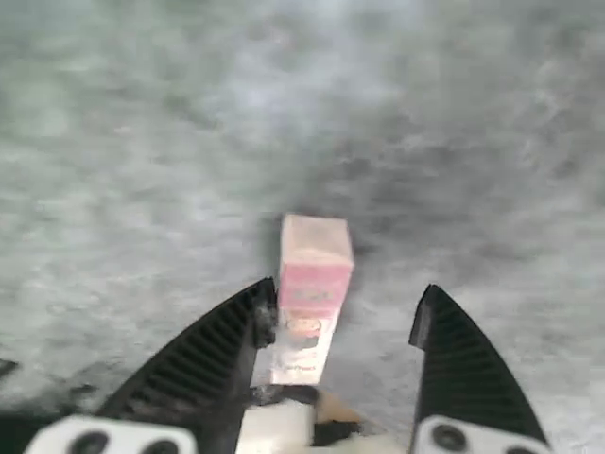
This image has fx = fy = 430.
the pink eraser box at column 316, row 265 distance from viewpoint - 10 cm
